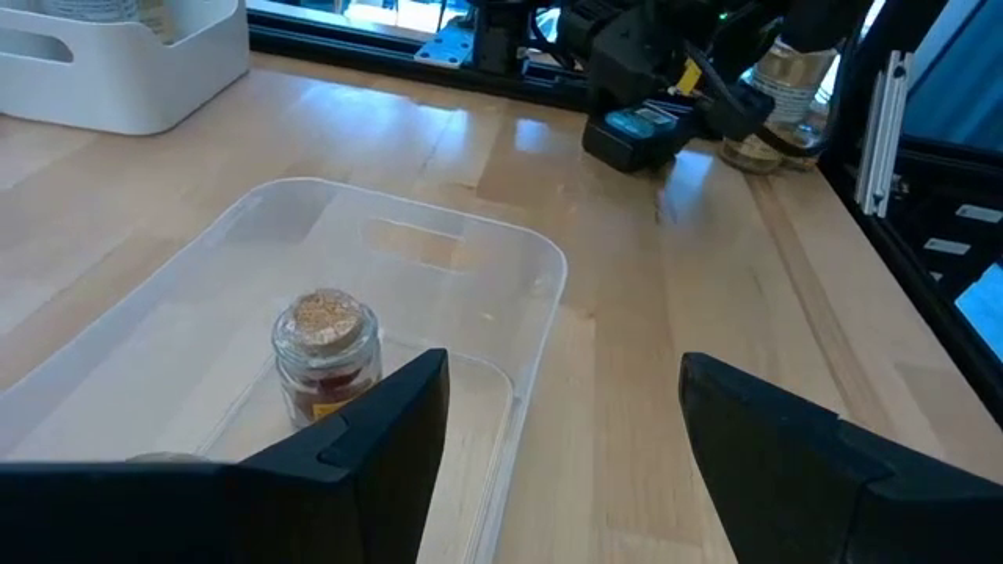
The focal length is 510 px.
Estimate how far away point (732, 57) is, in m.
0.39
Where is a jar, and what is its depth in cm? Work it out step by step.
Pixel: (325, 331)
Edge pixels: (276, 367), (379, 339)
Size in the image = sqrt((379 - 276)**2 + (367 - 339)**2) = 107 px
Real size ~ 3.9 cm
Distance = focal length * real size / size in the image = 510 * 3.9 / 107 = 18.6 cm
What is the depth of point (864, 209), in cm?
45.6
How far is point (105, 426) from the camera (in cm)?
21.2
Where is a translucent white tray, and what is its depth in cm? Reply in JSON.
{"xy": [159, 384], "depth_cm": 23.1}
